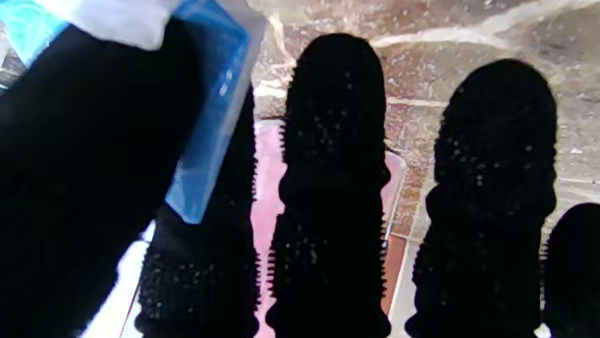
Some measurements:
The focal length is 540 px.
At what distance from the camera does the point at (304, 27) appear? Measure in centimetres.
Roughly 14.1 cm.

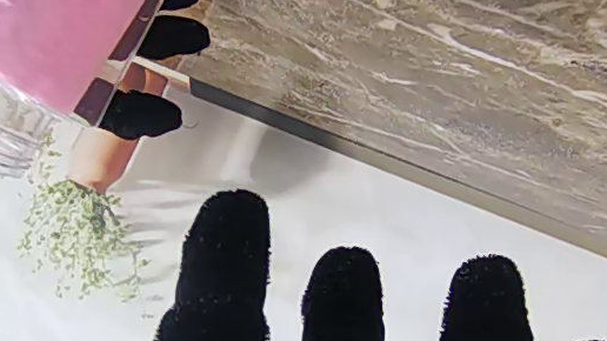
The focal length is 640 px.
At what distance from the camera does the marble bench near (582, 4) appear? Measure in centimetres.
Roughly 21.4 cm.

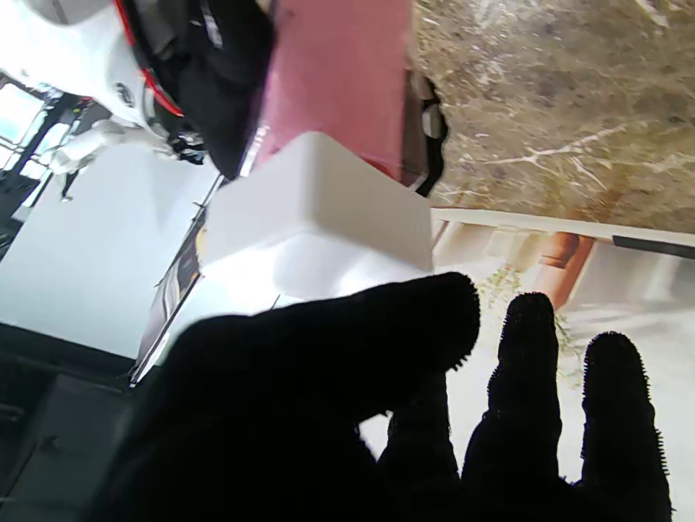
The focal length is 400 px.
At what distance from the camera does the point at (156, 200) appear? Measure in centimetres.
Roughly 337.4 cm.

